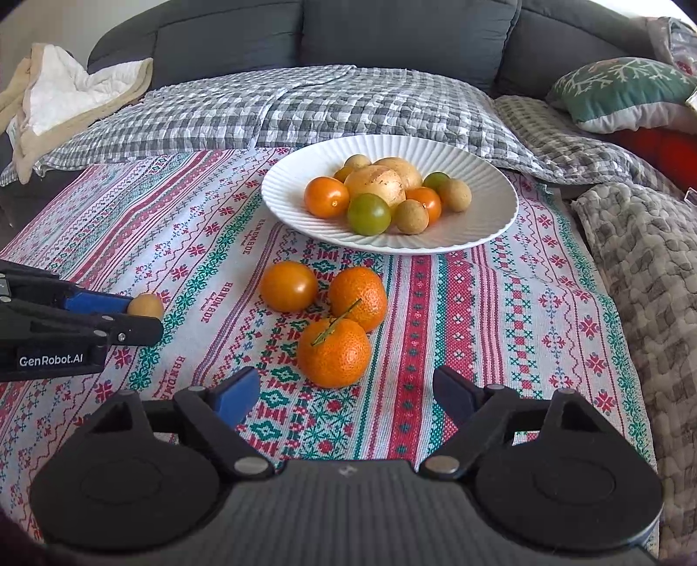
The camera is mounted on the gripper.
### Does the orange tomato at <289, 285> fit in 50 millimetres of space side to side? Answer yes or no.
Yes

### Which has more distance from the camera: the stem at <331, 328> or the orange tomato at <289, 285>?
That's the orange tomato.

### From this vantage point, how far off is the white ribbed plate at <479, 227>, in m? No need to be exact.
The white ribbed plate at <479, 227> sits about 0.21 metres away.

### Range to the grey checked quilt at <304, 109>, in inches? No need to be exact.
It's roughly 15 inches from the lens.

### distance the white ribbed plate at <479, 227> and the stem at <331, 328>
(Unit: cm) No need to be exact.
That's roughly 13 centimetres.

